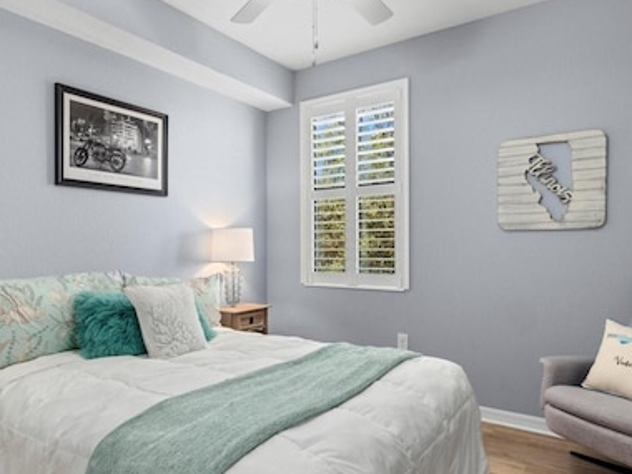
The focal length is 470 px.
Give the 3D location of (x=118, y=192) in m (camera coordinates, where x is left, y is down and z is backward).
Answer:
(1.32, -0.30, -3.09)

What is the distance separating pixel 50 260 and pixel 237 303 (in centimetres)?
164

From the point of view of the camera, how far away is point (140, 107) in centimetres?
322

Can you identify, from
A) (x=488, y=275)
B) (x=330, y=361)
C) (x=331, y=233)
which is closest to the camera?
(x=330, y=361)

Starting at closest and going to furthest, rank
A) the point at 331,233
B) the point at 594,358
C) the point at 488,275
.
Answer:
the point at 594,358, the point at 488,275, the point at 331,233

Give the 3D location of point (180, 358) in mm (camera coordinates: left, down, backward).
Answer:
(667, 595, -2259)

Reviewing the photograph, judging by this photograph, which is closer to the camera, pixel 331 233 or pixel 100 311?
pixel 100 311

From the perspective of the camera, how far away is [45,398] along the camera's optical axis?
1.68 meters

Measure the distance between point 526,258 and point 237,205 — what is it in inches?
89.7

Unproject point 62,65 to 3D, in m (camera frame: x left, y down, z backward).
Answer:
(1.52, -1.02, -2.78)

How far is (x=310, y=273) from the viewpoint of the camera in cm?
418

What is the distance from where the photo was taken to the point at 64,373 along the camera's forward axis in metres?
1.92

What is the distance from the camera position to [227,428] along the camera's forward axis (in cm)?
139

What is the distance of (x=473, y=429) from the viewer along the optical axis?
217 centimetres

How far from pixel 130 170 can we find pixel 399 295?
7.15 ft

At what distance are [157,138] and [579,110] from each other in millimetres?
2772

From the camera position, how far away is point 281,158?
4.35m

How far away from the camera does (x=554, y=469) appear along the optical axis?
2614 millimetres

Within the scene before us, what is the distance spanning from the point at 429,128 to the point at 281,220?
152 centimetres

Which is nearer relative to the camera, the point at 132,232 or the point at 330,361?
the point at 330,361

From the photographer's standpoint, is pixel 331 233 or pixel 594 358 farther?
pixel 331 233

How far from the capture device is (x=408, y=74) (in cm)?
369

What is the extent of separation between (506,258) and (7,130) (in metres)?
3.15
